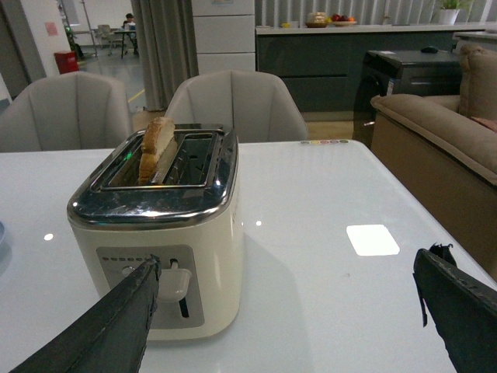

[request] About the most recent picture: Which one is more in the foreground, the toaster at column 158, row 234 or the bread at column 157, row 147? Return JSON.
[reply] {"estimate": "toaster"}
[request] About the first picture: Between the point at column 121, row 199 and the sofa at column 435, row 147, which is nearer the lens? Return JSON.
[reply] {"estimate": "point at column 121, row 199"}
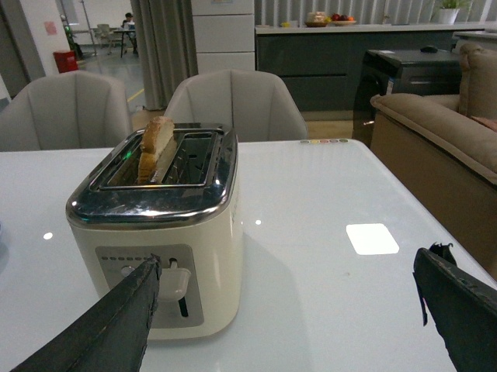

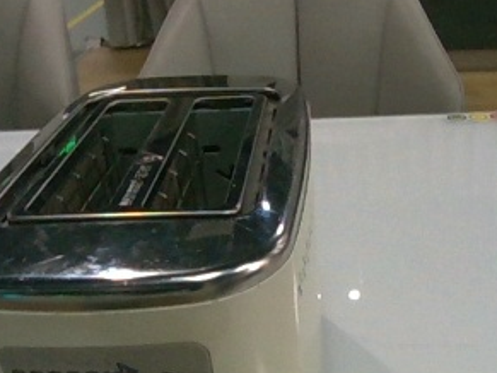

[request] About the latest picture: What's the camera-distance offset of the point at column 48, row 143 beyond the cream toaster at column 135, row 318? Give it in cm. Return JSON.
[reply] {"estimate_cm": 12.1}
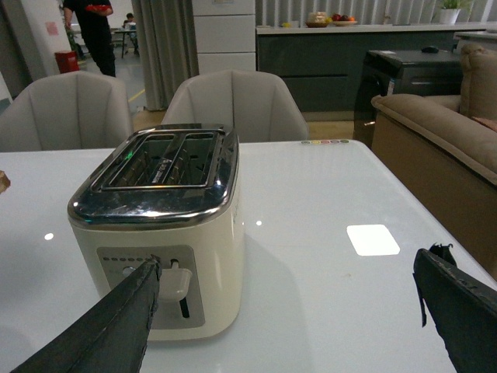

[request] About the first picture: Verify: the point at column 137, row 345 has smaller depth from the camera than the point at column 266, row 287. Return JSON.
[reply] {"estimate": true}
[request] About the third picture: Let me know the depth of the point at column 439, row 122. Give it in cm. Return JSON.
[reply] {"estimate_cm": 84.6}
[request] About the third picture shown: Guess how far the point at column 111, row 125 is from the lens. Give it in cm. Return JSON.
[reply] {"estimate_cm": 42.9}
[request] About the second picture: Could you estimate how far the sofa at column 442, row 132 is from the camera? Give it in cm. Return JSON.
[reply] {"estimate_cm": 123.1}
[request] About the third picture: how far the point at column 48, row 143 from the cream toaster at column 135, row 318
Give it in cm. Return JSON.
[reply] {"estimate_cm": 15.5}
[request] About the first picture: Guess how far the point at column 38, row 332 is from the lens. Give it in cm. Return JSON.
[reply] {"estimate_cm": 38.0}
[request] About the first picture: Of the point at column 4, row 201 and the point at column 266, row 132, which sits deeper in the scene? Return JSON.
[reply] {"estimate": "point at column 266, row 132"}
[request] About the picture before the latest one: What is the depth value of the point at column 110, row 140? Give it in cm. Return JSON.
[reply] {"estimate_cm": 42.3}
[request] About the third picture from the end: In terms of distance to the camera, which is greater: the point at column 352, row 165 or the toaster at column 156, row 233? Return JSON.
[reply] {"estimate": "point at column 352, row 165"}
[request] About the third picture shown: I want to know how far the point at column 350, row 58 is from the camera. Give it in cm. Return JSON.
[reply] {"estimate_cm": 105.0}
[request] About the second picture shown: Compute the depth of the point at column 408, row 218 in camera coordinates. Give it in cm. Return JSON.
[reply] {"estimate_cm": 56.3}
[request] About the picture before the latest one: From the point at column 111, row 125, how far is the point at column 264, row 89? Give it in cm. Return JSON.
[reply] {"estimate_cm": 9.6}
